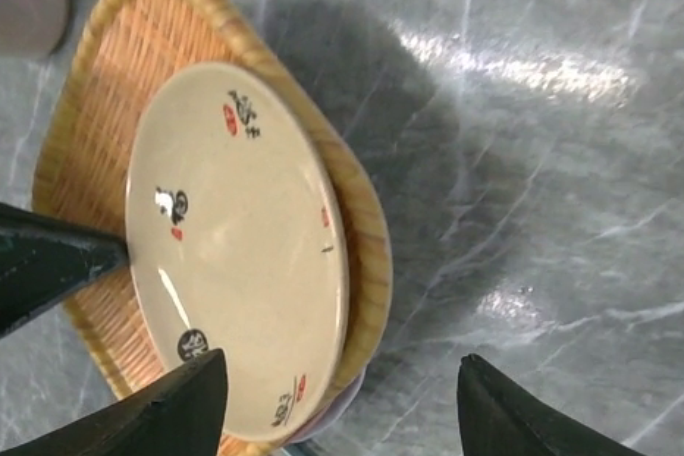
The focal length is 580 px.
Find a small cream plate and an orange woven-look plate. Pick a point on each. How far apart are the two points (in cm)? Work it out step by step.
Small cream plate: pixel (238, 260), depth: about 24.5 cm
Orange woven-look plate: pixel (163, 18), depth: about 23.6 cm
Difference across the image: about 10.4 cm
Depth difference = 24.5 - 23.6 = 0.9 cm
Distance = sqrt(difference across the image^2 + depth difference^2) = sqrt(10.4^2 + 0.9^2) = 10.4 cm
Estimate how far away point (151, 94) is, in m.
0.26
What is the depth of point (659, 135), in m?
0.20
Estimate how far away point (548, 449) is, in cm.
8.3
